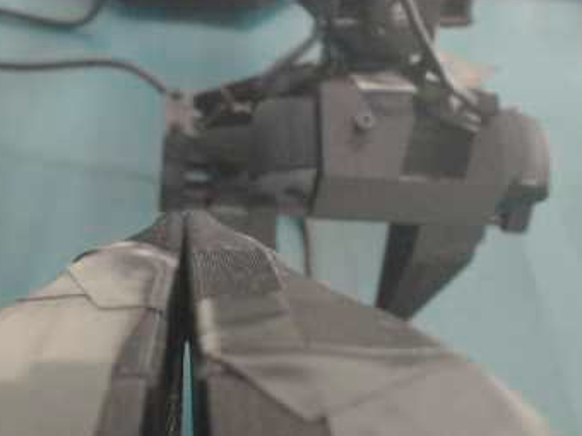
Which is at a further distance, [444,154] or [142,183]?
[142,183]

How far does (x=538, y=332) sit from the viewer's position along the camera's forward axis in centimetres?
53.0

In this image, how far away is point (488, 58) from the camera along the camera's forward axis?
70.8 cm

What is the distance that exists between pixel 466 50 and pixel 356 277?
0.760ft

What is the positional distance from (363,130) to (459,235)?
0.202ft

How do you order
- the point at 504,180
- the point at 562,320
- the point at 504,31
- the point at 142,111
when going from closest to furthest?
1. the point at 504,180
2. the point at 562,320
3. the point at 142,111
4. the point at 504,31

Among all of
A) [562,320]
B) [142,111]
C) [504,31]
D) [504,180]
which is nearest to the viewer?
[504,180]

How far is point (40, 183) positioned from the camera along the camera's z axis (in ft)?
1.89

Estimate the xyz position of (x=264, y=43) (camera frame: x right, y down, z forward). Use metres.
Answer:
(-0.017, -0.112, 0.698)

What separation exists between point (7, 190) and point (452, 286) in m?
0.23

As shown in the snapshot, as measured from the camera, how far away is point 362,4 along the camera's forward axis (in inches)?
15.30

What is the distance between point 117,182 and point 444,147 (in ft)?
0.81

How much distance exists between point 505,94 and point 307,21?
0.458ft

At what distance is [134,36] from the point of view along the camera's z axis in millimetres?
689

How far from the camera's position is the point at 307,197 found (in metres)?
0.38

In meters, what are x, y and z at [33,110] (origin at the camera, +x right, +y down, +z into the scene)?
(-0.149, -0.062, 0.622)

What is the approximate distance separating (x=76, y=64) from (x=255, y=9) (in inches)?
5.34

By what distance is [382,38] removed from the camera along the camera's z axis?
38.9 centimetres

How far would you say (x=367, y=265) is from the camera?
0.55m

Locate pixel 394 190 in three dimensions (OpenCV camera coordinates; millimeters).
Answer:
(35, -9, 379)

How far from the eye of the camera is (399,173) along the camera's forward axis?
1.235 ft

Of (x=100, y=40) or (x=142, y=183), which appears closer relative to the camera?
(x=142, y=183)
